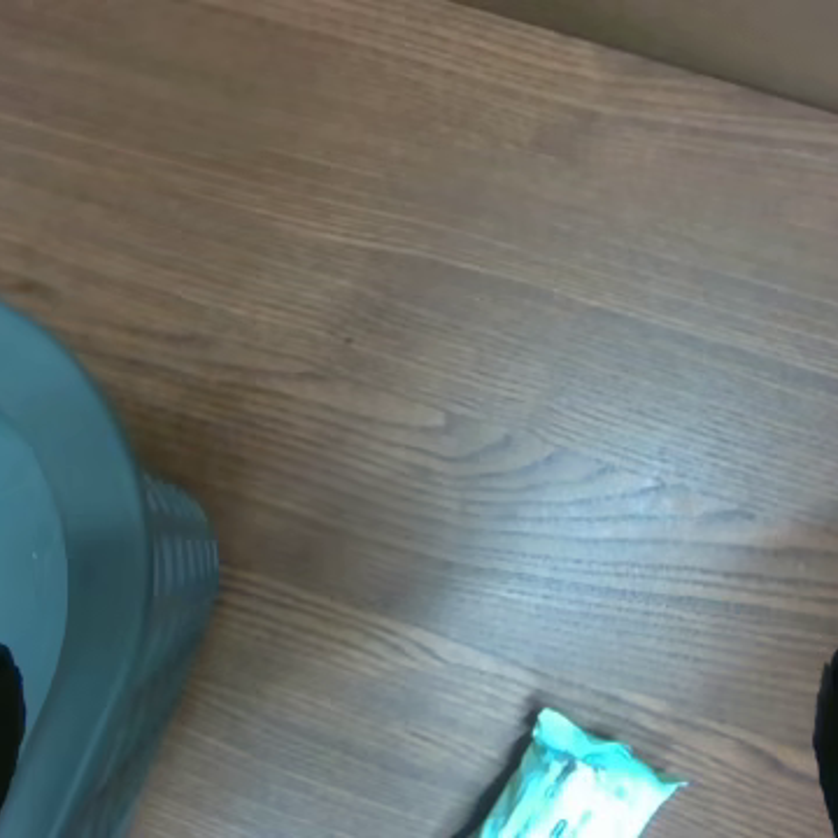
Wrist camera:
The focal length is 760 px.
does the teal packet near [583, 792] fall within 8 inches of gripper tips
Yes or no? no
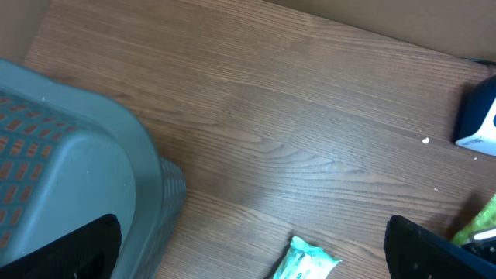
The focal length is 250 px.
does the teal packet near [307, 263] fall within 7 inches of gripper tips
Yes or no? no
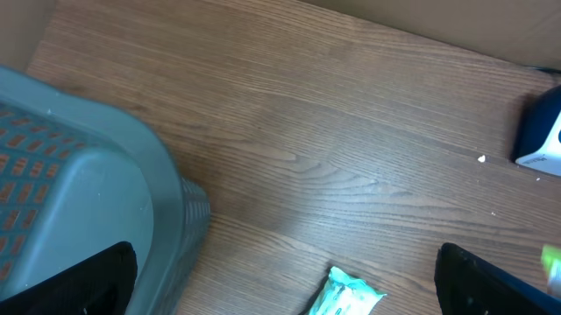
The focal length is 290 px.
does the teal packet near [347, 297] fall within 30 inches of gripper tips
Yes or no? yes
